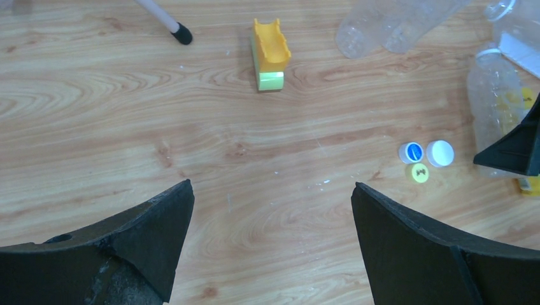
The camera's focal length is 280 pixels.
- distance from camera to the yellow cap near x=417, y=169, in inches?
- 15.5 in
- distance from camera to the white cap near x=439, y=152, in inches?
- 16.0 in
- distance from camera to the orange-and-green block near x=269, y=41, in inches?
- 13.3 in
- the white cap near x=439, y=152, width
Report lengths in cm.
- 4.3 cm
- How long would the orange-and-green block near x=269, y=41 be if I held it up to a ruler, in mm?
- 83 mm
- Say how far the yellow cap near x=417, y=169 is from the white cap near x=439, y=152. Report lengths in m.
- 0.050 m
